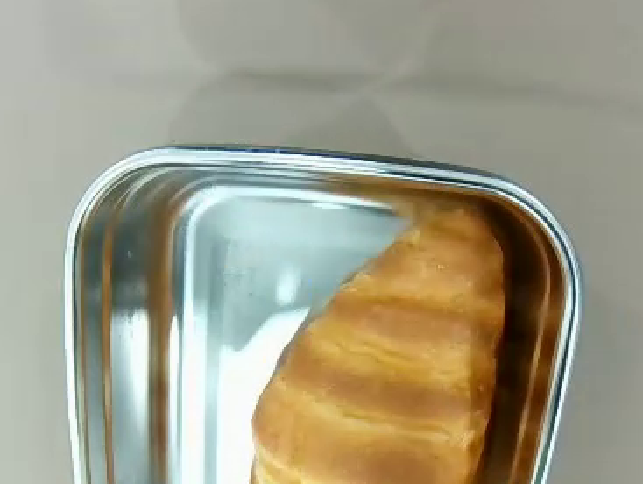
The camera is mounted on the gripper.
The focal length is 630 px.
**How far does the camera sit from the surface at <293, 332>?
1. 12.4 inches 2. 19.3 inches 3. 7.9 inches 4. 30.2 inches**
3.

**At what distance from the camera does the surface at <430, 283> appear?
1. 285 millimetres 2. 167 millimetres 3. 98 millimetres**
2.

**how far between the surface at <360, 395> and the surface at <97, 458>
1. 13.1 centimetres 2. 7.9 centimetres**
2.

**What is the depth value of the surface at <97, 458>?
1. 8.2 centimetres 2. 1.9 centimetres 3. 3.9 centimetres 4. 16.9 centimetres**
4.

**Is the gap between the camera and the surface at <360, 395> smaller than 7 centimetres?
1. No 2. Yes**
1.

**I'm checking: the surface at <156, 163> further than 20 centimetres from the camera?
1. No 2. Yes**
1.

